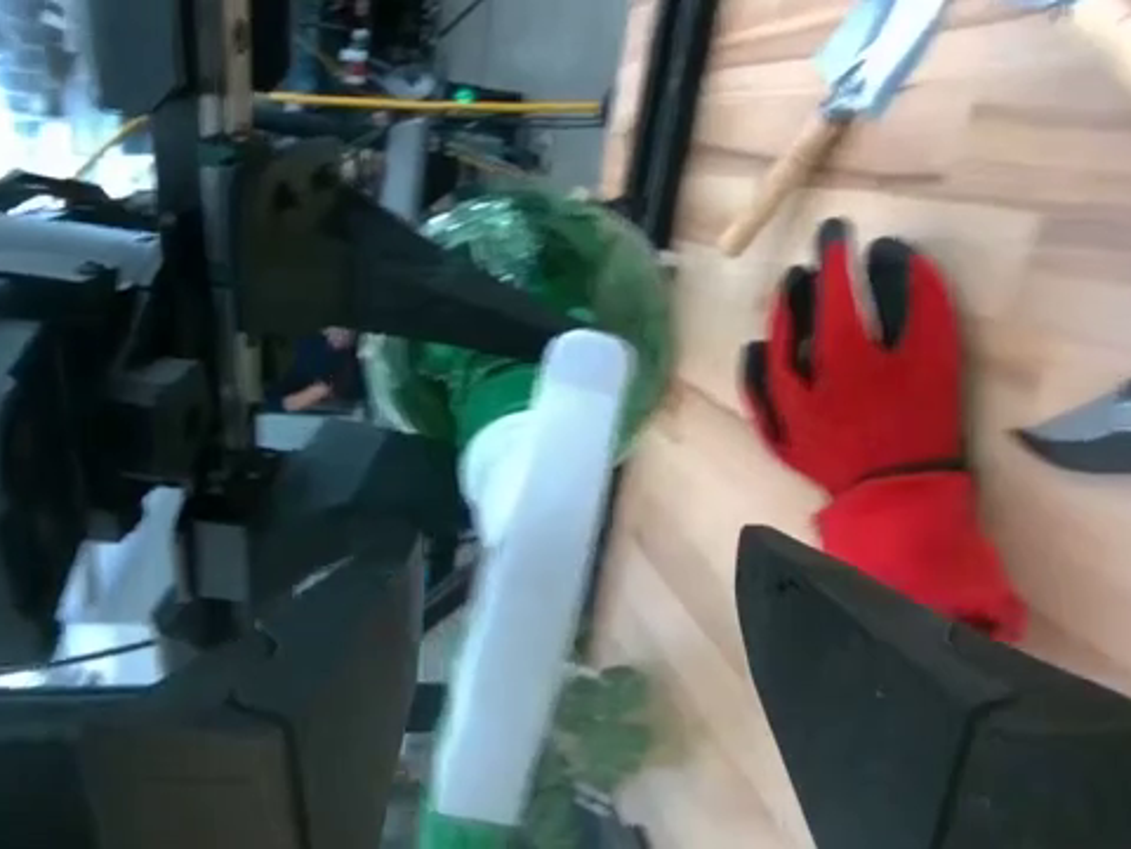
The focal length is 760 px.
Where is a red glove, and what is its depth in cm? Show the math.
Location: (851, 378)
Edge pixels: (784, 461), (960, 420)
Span in the image = √((960 − 784)² + (461 − 420)²) = 181 px
Actual span ≈ 7.0 cm
Depth = focal length × actual span ÷ span in the image = 760 × 7.0 ÷ 181 = 29.4 cm
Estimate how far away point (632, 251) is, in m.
0.197
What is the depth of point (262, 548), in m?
0.168
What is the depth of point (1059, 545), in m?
0.265
